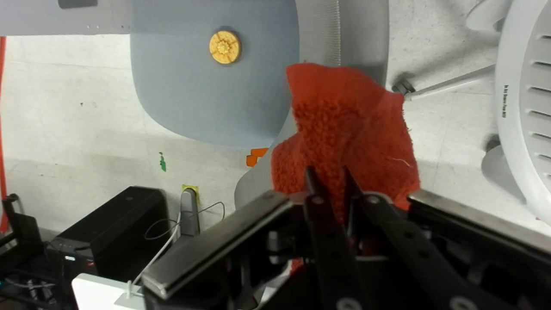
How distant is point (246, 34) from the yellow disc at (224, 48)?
58 millimetres
